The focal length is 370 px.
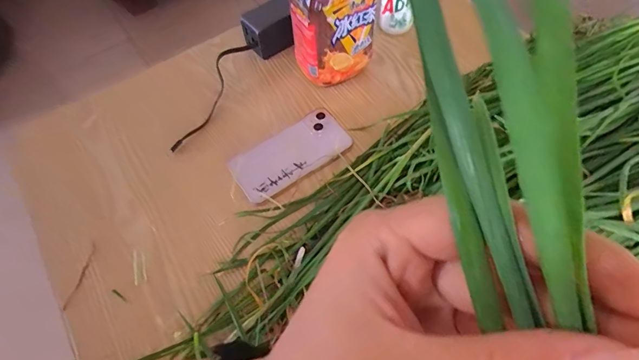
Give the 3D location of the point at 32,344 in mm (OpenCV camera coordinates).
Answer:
(-563, 323, 724)

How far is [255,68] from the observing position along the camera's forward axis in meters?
0.521

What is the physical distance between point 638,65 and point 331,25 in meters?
0.337

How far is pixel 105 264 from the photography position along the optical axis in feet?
1.309

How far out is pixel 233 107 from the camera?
50.7cm

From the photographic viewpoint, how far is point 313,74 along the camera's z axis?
49.2cm

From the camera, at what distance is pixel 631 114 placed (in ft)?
1.197

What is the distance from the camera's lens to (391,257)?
0.347 ft

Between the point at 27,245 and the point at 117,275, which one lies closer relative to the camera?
the point at 117,275

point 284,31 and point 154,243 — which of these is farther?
point 284,31

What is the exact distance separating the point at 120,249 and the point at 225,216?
11.9 centimetres

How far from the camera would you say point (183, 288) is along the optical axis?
376mm

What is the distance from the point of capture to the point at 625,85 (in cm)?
38.3

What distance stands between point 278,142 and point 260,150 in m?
0.024

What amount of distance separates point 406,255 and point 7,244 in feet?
2.558

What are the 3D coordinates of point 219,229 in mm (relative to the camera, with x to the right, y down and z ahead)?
(-112, 55, 411)

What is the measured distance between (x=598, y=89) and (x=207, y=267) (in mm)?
450

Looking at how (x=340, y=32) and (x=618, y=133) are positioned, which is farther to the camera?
(x=340, y=32)

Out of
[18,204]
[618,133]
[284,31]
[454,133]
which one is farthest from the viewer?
[18,204]

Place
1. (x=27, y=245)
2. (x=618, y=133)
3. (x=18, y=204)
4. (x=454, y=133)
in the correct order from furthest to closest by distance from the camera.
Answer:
1. (x=27, y=245)
2. (x=18, y=204)
3. (x=618, y=133)
4. (x=454, y=133)

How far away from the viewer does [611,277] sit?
74 millimetres

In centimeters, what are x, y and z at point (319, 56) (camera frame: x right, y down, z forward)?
(0.0, -15.5, 46.4)

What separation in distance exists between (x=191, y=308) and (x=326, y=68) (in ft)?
1.075
